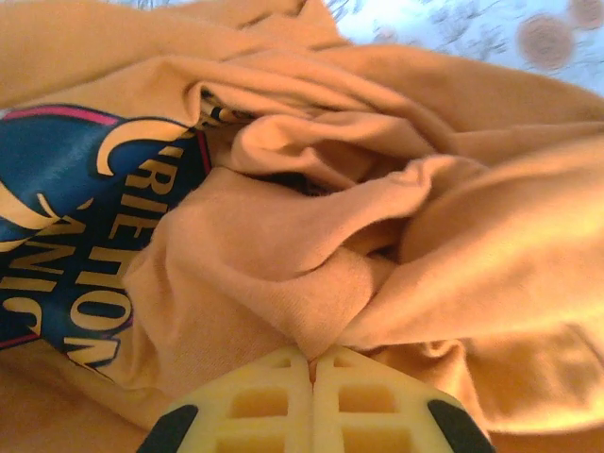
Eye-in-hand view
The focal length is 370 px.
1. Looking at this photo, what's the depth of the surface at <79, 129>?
0.121 m
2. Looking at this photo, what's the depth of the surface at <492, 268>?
0.090 m
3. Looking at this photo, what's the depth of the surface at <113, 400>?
0.160 m
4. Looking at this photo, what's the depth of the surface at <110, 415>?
0.162 m
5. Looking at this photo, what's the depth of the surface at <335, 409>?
0.063 m
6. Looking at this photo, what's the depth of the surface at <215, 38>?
0.150 m
